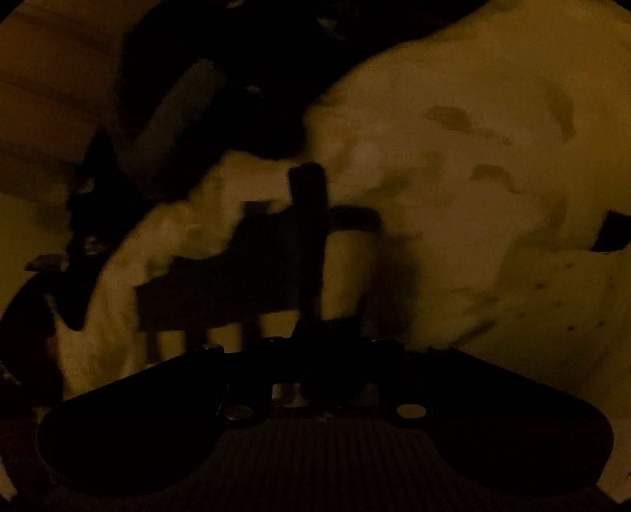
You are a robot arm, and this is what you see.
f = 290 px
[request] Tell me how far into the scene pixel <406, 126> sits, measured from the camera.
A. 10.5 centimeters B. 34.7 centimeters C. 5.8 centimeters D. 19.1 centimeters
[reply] D
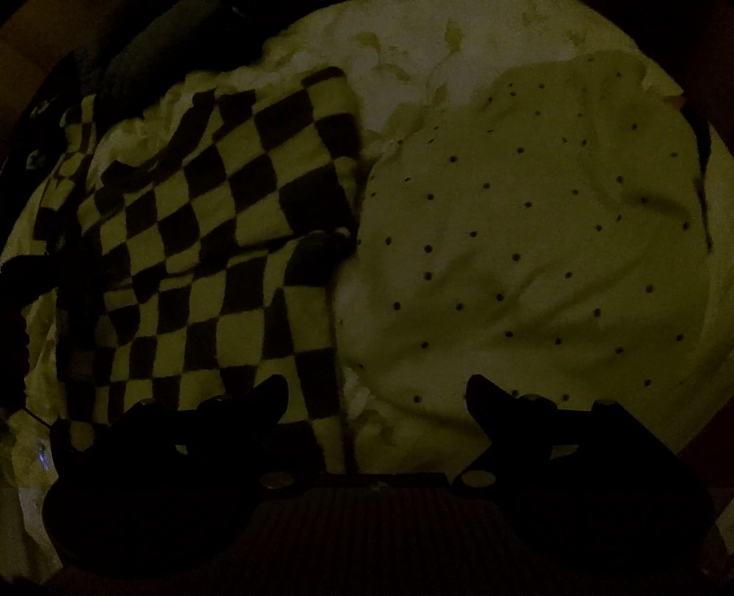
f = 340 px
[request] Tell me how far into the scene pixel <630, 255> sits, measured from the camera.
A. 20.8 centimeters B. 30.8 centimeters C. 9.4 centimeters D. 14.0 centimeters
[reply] D
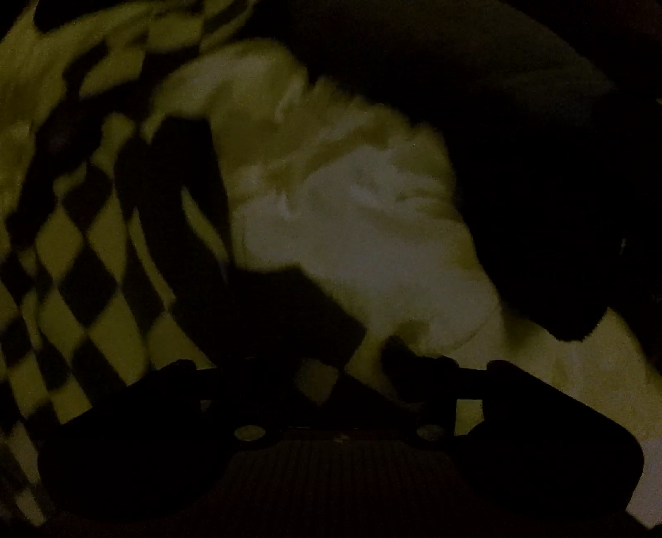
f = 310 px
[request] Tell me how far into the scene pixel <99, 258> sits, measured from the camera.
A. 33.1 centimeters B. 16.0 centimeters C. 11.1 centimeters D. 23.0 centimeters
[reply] B
